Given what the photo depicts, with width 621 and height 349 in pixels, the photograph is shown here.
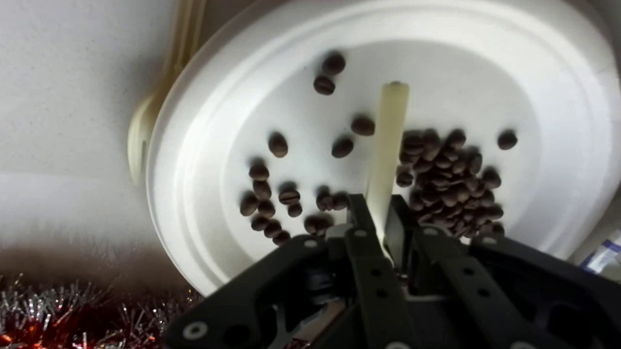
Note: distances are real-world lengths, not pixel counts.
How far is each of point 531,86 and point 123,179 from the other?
7.34 inches

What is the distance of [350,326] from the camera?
0.283ft

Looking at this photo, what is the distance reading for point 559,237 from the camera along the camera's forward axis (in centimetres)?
18.5

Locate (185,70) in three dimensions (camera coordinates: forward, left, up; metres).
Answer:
(0.136, 0.049, 0.041)

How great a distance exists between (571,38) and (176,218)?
17.0 cm

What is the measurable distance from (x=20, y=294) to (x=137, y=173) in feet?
0.365

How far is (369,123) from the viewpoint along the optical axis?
0.509 ft

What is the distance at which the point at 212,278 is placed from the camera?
193 mm

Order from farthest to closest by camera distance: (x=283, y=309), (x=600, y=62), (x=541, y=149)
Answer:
1. (x=541, y=149)
2. (x=600, y=62)
3. (x=283, y=309)

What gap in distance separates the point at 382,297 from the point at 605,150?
13.4 centimetres

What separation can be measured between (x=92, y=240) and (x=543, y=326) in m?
0.205

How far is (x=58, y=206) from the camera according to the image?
0.580 ft

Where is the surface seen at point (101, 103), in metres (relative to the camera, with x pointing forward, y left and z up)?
(0.148, 0.088, 0.031)

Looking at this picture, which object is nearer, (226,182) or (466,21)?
(466,21)

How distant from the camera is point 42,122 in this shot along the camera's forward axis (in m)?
0.152

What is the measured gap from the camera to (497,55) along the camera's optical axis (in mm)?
139

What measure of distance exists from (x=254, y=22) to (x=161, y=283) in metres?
0.164

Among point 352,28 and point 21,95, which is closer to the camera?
point 352,28

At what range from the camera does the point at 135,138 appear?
15.6 cm

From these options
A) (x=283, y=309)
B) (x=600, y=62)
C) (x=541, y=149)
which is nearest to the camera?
(x=283, y=309)

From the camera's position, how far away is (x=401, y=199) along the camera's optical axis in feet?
0.525

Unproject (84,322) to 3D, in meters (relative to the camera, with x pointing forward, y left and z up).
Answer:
(0.204, 0.131, -0.083)
